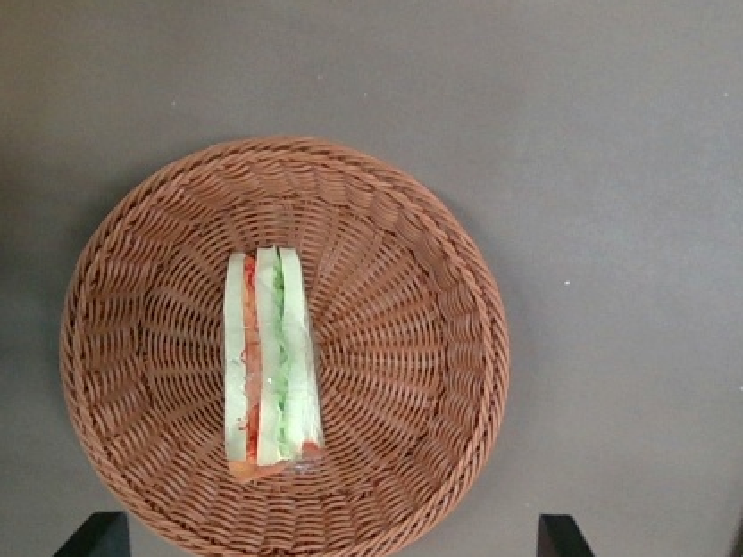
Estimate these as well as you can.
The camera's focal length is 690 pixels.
Relative to the hand, does the basket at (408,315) fall on the left or right? Answer: right
How much more forward travel do the fingers need to be level with the basket? Use inches. Don't use digits. Answer: thirteen inches
